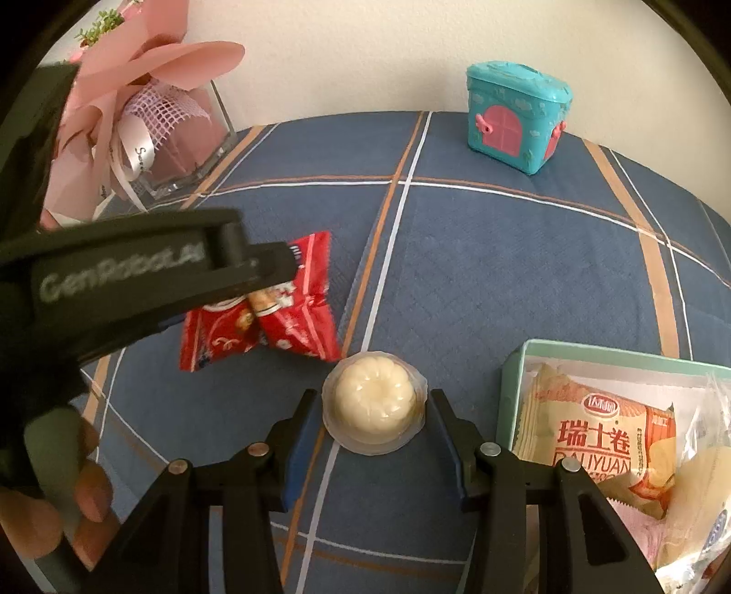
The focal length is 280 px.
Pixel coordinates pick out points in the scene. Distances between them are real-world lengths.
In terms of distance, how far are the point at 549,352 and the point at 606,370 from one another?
3.8 cm

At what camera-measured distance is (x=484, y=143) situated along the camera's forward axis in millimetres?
189

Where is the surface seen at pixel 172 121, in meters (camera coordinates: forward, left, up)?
(0.150, 0.174, 0.176)

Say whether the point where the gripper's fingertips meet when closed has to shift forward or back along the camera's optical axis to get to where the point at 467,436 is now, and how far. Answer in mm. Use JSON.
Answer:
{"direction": "back", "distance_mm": 47}

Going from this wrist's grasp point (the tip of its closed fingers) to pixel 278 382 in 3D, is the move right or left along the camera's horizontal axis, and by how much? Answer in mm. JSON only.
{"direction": "left", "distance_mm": 49}

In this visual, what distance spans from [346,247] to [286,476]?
0.436 ft

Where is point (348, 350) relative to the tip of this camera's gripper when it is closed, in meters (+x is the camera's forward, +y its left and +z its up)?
(0.011, 0.012, 0.023)

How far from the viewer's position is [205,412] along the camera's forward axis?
13.6cm

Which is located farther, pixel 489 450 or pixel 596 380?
pixel 596 380

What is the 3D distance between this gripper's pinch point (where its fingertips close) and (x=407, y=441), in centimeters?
2.6

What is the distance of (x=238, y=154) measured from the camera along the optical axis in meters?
0.270

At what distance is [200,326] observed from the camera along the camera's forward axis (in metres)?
0.113

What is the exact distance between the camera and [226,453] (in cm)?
12.4

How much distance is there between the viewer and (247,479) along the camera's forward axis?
0.201 feet

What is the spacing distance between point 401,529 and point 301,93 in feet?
1.384

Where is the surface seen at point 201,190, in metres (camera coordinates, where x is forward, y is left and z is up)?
(0.245, 0.188, 0.146)

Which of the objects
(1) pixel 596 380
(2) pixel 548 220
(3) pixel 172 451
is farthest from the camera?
(2) pixel 548 220

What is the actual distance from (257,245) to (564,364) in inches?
5.37

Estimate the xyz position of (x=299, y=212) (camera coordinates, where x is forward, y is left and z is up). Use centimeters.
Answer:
(18.8, 5.1, 7.9)

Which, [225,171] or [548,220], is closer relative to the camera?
[548,220]

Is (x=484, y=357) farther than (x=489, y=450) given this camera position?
Yes

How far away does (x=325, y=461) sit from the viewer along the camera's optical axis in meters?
0.118

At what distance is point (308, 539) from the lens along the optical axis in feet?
0.331

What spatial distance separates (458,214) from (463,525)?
17.4 cm

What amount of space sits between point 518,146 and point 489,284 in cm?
13.3

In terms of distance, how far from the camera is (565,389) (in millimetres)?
88

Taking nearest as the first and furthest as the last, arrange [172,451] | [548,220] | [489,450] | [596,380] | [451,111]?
[489,450] → [596,380] → [172,451] → [548,220] → [451,111]
